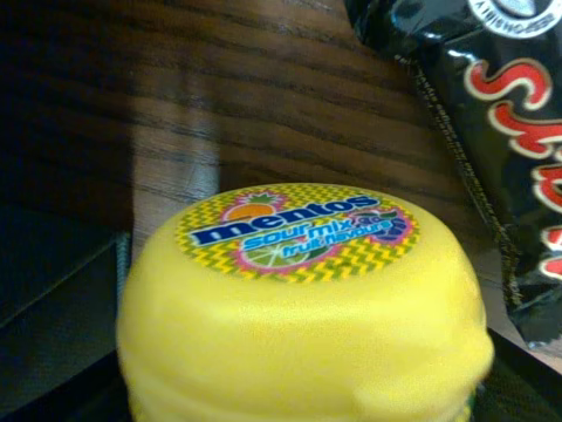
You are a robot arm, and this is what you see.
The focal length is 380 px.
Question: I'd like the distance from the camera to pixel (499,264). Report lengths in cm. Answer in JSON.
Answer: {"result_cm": 8.8}

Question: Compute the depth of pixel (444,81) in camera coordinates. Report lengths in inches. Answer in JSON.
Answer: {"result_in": 2.5}

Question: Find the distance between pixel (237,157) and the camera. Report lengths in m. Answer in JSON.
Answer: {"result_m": 0.090}

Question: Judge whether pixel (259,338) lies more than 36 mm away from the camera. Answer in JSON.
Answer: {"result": true}

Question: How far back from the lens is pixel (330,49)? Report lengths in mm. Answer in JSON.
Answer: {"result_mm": 78}

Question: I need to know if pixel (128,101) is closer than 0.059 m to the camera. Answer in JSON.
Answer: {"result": false}

